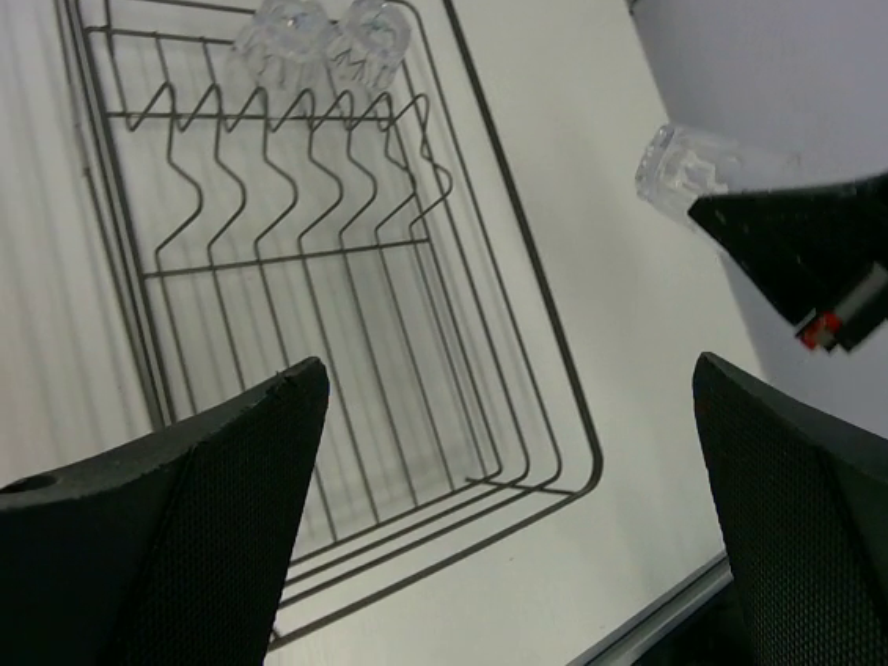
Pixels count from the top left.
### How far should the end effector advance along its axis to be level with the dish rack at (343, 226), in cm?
Measured along the approach axis, the fingertips are short of the dish rack at (343, 226) by 26.0 centimetres.

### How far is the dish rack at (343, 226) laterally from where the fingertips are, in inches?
With respect to the gripper tips, the lateral displacement of the dish rack at (343, 226) is 5.0 inches left.

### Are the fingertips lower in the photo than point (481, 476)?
No.

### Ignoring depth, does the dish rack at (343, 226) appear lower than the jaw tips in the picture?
No.

